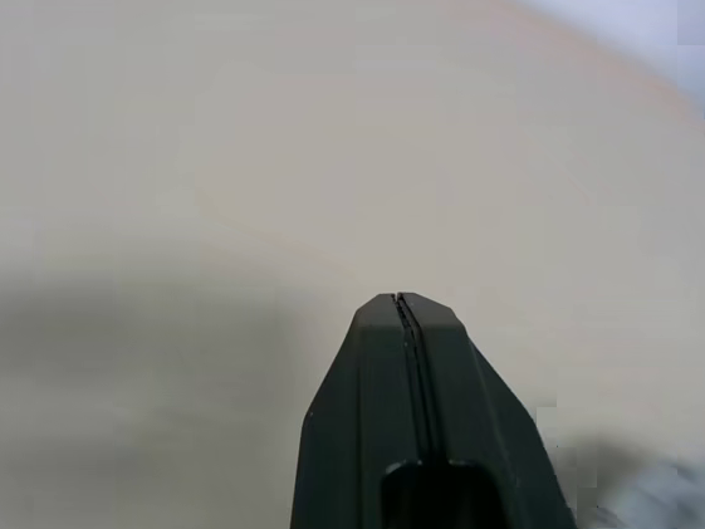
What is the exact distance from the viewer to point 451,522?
6.0 cm

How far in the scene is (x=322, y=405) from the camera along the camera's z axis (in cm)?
6.7

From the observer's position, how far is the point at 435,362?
0.221 ft

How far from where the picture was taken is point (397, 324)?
75 mm

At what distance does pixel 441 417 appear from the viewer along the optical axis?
6.1cm

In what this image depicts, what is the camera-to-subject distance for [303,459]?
61mm

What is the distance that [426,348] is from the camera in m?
0.07

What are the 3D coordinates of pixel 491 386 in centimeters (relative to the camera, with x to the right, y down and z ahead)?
(1.9, 1.7, 6.7)

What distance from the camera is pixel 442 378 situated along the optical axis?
65 mm

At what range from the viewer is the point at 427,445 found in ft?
0.20
